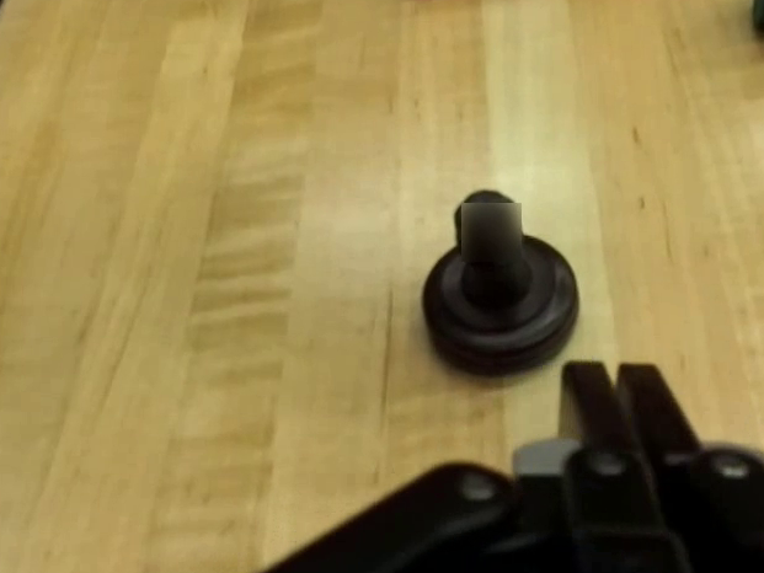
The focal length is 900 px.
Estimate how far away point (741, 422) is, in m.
0.192
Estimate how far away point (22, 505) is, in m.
0.208
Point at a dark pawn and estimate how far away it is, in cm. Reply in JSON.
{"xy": [500, 293], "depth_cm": 19.9}
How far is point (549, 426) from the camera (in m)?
0.199
